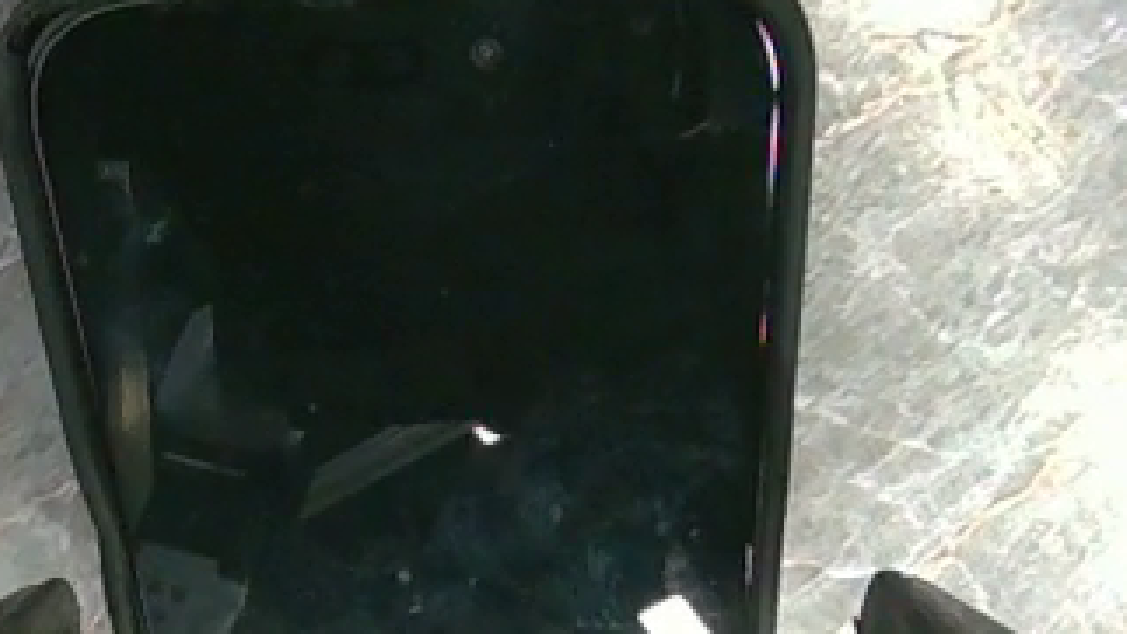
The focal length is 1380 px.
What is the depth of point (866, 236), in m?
0.15
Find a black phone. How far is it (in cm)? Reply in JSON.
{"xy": [414, 218], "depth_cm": 13.2}
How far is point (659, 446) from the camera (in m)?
0.15
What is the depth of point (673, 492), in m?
0.15
